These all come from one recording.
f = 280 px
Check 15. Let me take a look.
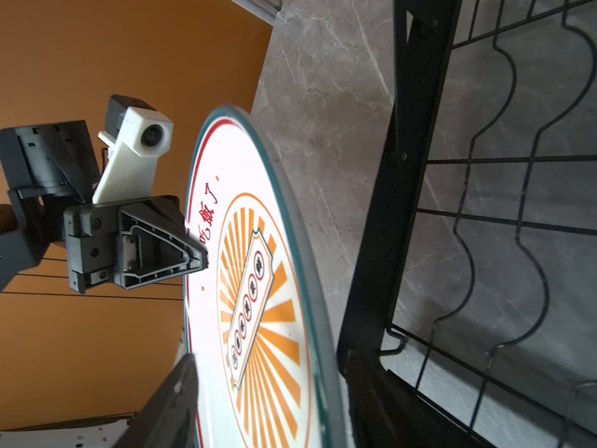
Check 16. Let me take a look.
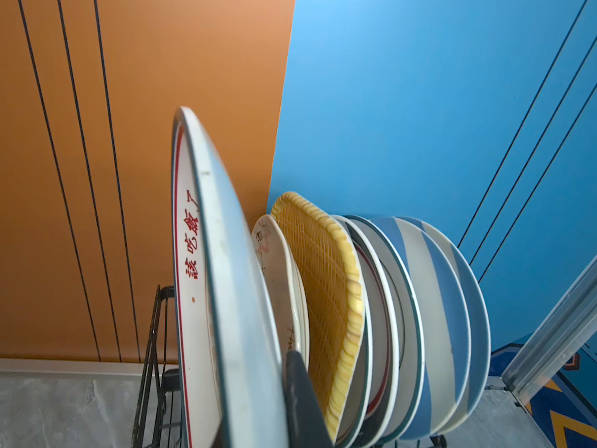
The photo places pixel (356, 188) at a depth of 41.2 centimeters.
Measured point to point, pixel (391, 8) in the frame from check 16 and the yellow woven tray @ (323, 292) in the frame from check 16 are 29.0 centimeters apart.
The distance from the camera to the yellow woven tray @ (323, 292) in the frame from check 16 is 23.3 centimeters.
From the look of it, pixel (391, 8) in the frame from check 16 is 30.5 centimeters from the camera.
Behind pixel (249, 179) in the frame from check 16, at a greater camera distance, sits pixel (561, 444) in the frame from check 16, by 23.3 centimeters.
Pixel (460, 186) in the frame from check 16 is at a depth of 43.5 centimeters.
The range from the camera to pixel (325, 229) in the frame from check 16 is 22.8 centimeters.
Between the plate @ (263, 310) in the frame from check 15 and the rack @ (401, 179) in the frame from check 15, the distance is 15.2 centimeters.
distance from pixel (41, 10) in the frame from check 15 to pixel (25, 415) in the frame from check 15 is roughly 78.0 centimeters
